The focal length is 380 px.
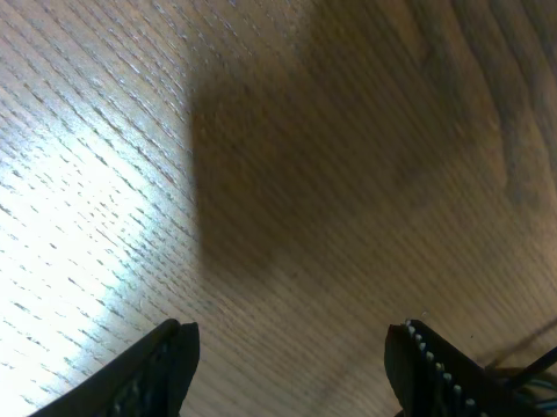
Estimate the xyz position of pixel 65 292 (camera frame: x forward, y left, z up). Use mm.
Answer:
(125, 69, -27)

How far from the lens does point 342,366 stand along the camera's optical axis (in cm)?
15.5

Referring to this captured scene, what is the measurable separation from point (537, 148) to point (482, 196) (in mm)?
26

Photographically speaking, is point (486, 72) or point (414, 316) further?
point (414, 316)

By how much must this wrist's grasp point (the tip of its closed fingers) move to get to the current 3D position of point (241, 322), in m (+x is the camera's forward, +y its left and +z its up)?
(0.044, 0.016, -0.008)

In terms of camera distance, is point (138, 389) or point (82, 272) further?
point (82, 272)

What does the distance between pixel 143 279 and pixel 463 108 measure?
0.122 metres

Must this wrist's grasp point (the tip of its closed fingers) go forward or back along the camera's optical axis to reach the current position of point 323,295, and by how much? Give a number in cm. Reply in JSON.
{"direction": "forward", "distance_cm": 4.6}

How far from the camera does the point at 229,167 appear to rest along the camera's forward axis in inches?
4.66

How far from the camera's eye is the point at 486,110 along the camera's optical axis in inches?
4.93

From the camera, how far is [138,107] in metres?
0.108

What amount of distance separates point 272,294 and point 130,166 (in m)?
0.065

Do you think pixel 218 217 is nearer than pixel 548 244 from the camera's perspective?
Yes

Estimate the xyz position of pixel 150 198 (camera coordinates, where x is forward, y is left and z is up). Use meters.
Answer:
(0.118, 0.040, 0.003)

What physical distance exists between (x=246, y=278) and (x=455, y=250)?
0.266 ft

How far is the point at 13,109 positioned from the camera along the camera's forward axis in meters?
0.104

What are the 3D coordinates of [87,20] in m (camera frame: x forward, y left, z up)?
(0.099, 0.049, 0.049)

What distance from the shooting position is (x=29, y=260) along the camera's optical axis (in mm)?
119

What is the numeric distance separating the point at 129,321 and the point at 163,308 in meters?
0.012

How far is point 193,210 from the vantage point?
0.121m

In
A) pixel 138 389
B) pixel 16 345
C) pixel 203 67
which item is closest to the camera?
pixel 138 389

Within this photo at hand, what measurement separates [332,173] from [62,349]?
111mm

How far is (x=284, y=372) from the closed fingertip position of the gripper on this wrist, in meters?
0.065

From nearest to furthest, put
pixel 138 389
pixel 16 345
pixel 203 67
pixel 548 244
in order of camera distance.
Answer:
pixel 138 389, pixel 203 67, pixel 16 345, pixel 548 244

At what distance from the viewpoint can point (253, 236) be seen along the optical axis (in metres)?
0.128

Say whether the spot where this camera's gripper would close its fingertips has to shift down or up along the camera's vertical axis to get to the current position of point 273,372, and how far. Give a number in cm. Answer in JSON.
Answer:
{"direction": "down", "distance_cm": 3.2}

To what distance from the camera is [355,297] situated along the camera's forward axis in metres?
0.144
